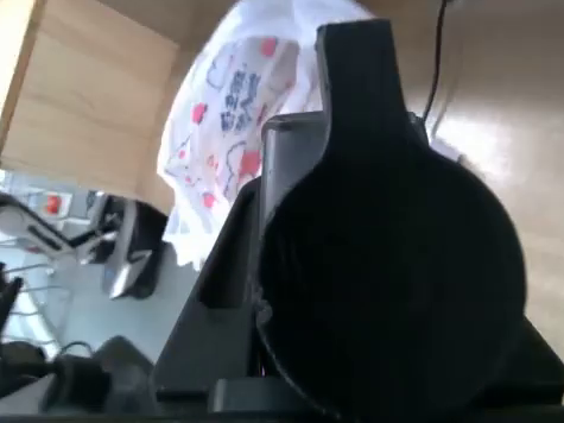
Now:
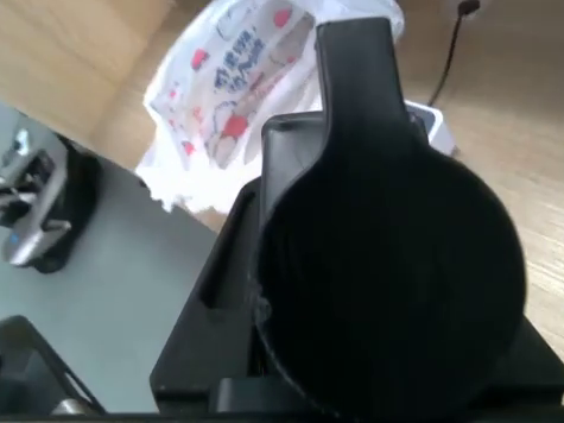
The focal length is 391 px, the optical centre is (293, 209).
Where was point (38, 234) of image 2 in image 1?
[126, 267]
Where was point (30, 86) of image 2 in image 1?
[75, 160]
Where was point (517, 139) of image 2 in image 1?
[525, 133]
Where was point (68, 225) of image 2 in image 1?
[148, 253]
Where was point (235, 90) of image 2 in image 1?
[242, 129]
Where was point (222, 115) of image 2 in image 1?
[235, 157]
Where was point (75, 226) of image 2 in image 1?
[154, 253]
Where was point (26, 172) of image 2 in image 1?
[105, 213]
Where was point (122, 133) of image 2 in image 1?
[161, 182]
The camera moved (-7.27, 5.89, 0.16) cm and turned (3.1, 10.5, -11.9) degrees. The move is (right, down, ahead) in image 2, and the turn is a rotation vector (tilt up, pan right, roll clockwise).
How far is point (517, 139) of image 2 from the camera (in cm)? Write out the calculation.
In image 1: (525, 133)
Lens distortion: small
With the camera's turn undone = (525, 133) rotated by (-3.1, -10.5, 11.9) degrees = (443, 198)
Shift in x = 443 - 517 = -74 px
Pixels from centre = 443 - 293 = 150 px
Depth = (focal length * move right - pixels from centre * move ahead) / shift = (391 * (-7.27) - 150 * 0.16) / (-74) = (-2842.57 - 24) / (-74) = -2866.57 / (-74) = 38.7 cm
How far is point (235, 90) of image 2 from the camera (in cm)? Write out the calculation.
In image 1: (242, 129)
Lens distortion: small
With the camera's turn undone = (242, 129) rotated by (-3.1, -10.5, 11.9) degrees = (184, 132)
Shift in x = 184 - 235 = -51 px
Pixels from centre = 184 - 293 = -109 px
Depth = (focal length * move right - pixels from centre * move ahead) / shift = (391 * (-7.27) - (-109) * 0.16) / (-51) = (-2842.57 - (-17.44)) / (-51) = -2825.13 / (-51) = 55.4 cm
